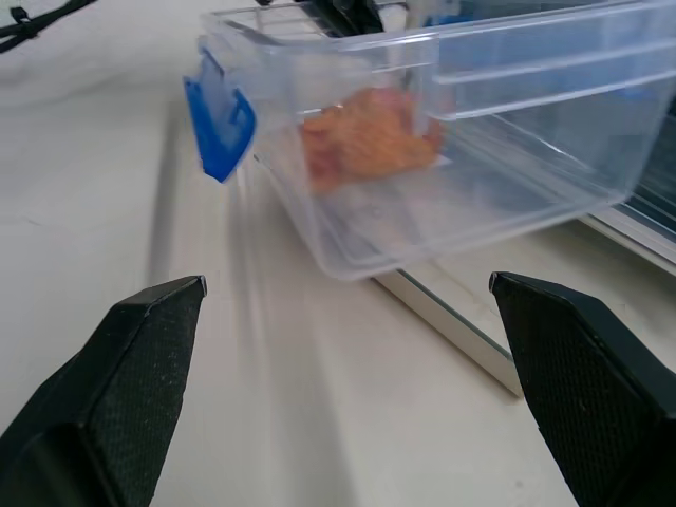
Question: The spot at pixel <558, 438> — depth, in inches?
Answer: Its depth is about 2.9 inches.

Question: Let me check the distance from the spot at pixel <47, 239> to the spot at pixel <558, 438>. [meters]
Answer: Around 0.236 meters.

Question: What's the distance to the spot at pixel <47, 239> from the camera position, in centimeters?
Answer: 21.3 centimeters or so.

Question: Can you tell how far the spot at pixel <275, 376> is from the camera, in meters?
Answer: It's roughly 0.176 meters from the lens.

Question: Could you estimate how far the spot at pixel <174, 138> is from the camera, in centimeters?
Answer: Approximately 29.1 centimeters.

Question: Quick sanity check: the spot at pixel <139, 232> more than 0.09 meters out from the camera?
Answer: Yes

